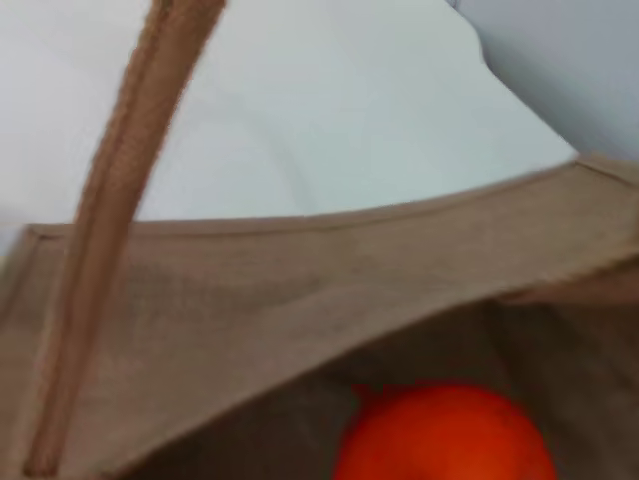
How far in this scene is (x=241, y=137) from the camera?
0.436 m

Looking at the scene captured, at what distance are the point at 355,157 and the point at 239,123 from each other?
90 millimetres

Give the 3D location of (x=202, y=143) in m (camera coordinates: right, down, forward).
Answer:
(-0.088, -0.069, 0.430)

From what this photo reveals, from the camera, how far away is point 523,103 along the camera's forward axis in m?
0.471

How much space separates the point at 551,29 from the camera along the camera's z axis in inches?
17.87

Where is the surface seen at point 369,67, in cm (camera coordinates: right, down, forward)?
(3.5, -13.9, 48.5)

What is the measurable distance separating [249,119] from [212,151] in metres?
0.041

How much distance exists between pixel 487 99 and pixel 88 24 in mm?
321

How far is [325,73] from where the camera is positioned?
0.479 m

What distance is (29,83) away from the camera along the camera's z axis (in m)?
0.446

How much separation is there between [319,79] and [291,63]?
1.13 inches

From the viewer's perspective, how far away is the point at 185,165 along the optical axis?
0.418 m

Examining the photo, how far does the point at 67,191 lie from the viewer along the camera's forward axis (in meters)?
0.391

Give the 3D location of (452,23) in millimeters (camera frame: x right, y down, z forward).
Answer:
(108, -186, 521)

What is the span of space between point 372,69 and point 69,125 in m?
0.231

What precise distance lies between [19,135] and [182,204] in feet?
0.414

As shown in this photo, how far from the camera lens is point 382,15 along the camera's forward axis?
20.55 inches

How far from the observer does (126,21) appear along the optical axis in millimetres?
493
